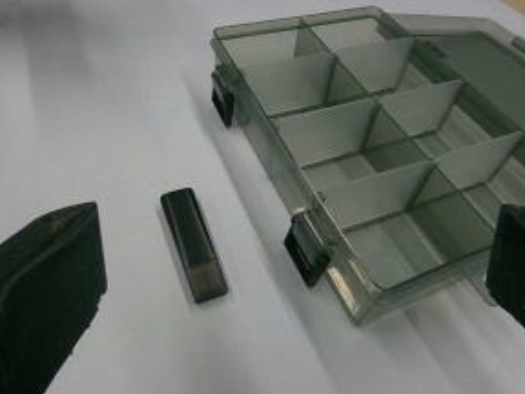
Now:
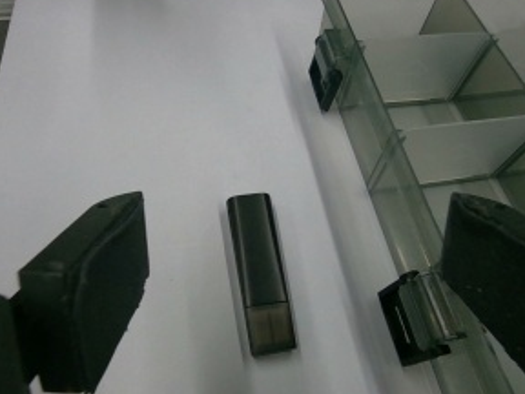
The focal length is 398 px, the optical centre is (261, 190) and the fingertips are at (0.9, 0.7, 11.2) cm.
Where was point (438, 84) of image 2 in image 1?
[308, 94]
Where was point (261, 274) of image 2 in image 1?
[193, 243]
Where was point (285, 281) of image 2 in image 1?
[212, 245]
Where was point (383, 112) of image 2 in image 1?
[264, 117]
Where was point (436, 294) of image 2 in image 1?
[313, 221]
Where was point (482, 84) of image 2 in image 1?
[339, 90]
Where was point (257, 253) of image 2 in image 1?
[188, 229]
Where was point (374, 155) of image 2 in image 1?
[265, 150]
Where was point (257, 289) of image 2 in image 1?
[192, 253]
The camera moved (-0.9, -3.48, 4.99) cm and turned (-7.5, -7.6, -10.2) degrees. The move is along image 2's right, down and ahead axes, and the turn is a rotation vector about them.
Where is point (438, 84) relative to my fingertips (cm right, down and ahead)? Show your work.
Same point in image 1: (308, 94)
Lens distortion: small
Without the rotation = (308, 94) rotated by (7.5, 7.6, 10.2) degrees = (388, 49)
Parallax in x = 388 - 438 = -50 px
Pixels from centre = 388 - 261 = 127 px
Depth = (focal length * move right - pixels from centre * move ahead) / parallax = (398 * (-0.9) - 127 * 4.99) / (-50) = (-358.2 - 633.73) / (-50) = -991.93 / (-50) = 19.8 cm
Right of the camera = (x - centre x) * depth / focal length = (438 - 261) * 19.8 / 398 = 8.8 cm
Down from the camera = (y - centre y) * depth / focal length = (84 - 190) * 19.8 / 398 = -5.3 cm
Offset = (right, down, depth) - fingertips = (8.8, -5.3, 19.8) - (0.9, 0.7, 11.2) = (7.9, -6.0, 8.6) cm
Between the fingers? no
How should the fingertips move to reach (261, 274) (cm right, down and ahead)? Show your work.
Same point in image 1: (193, 243)
Lens distortion: small
Without the rotation = (193, 243) rotated by (7.5, 7.6, 10.2) degrees = (243, 182)
Parallax in y = 182 - 274 = -92 px
Pixels from centre = 182 - 190 = -8 px
Depth = (focal length * move down - pixels from centre * move ahead) / parallax = (398 * (-3.48) - (-8) * 4.99) / (-92) = (-1385.04 - (-39.92)) / (-92) = -1345.12 / (-92) = 14.6 cm
Right of the camera = (x - centre x) * depth / focal length = (261 - 261) * 14.6 / 398 = 0.0 cm
Down from the camera = (y - centre y) * depth / focal length = (274 - 190) * 14.6 / 398 = 3.1 cm
Offset = (right, down, depth) - fingertips = (0.0, 3.1, 14.6) - (0.9, 0.7, 11.2) = (-0.9, 2.4, 3.4) cm
Between the fingers? no
